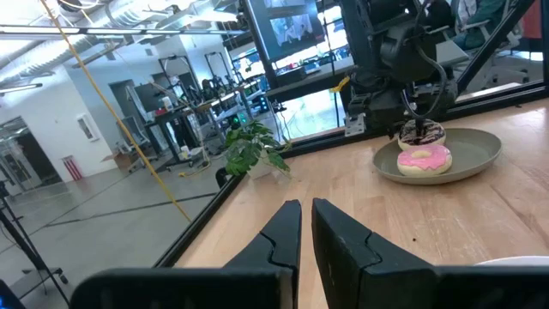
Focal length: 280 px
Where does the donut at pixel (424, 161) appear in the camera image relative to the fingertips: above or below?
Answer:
above
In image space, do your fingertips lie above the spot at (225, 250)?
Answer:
yes
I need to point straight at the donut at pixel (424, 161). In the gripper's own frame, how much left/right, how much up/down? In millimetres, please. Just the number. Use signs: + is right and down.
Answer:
[218, 98]
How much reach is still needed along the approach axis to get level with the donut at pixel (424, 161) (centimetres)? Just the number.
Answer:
30.6
